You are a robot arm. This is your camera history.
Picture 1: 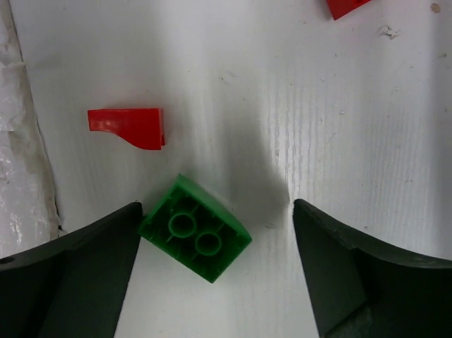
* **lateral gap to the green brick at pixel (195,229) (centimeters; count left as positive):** 1
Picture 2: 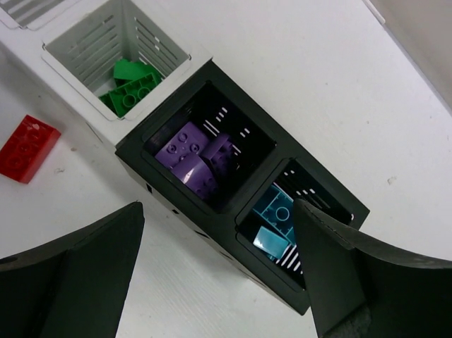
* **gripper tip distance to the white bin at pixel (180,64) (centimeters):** 15
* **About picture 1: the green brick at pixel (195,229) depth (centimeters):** 13
